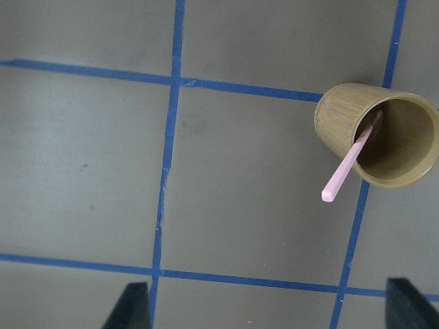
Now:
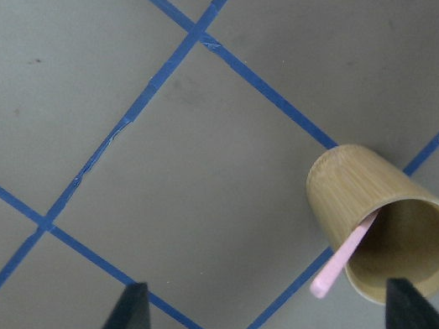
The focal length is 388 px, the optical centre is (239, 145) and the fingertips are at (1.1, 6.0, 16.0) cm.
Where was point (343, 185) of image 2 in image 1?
[334, 121]
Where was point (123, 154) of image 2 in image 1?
[178, 193]
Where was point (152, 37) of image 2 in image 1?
[148, 103]
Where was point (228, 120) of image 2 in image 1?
[234, 126]
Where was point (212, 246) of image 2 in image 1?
[279, 219]
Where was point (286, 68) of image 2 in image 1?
[251, 65]
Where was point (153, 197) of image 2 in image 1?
[216, 211]
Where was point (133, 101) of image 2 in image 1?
[163, 153]
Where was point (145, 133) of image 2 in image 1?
[184, 170]
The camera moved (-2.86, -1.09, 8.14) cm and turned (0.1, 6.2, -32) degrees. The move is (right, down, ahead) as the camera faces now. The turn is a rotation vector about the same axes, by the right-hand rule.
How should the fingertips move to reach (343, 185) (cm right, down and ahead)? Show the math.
In image 1: (334, 121)
Lens distortion: small
Corrected for the turn = (334, 121) rotated by (-0.1, -6.2, 32) degrees = (291, 164)
Parallax in x = 291 - 343 = -52 px
Pixels from centre = 291 - 239 = 52 px
Depth = (focal length * move right - pixels from centre * move ahead) / parallax = (388 * (-2.86) - 52 * 8.14) / (-52) = (-1109.68 - 423.28) / (-52) = -1532.96 / (-52) = 29.5 cm
Right of the camera = (x - centre x) * depth / focal length = (343 - 239) * 29.5 / 388 = 7.9 cm
Down from the camera = (y - centre y) * depth / focal length = (185 - 145) * 29.5 / 388 = 3.0 cm
Offset = (right, down, depth) - fingertips = (7.9, 3.0, 29.5) - (1.1, 6.0, 16.0) = (6.8, -3.0, 13.5) cm
Between the fingers? no
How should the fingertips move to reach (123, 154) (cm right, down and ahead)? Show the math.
In image 1: (178, 193)
Lens distortion: small
Corrected for the turn = (178, 193) rotated by (-0.1, -6.2, 32) degrees = (119, 143)
Parallax in y = 143 - 154 = -11 px
Pixels from centre = 143 - 145 = -2 px
Depth = (focal length * move down - pixels from centre * move ahead) / parallax = (388 * (-1.09) - (-2) * 8.14) / (-11) = (-422.92 - (-16.28)) / (-11) = -406.64 / (-11) = 37.0 cm
Right of the camera = (x - centre x) * depth / focal length = (123 - 239) * 37.0 / 388 = -11.1 cm
Down from the camera = (y - centre y) * depth / focal length = (154 - 145) * 37.0 / 388 = 0.9 cm
Offset = (right, down, depth) - fingertips = (-11.1, 0.9, 37.0) - (1.1, 6.0, 16.0) = (-12.2, -5.1, 21.0) cm
Between the fingers? no
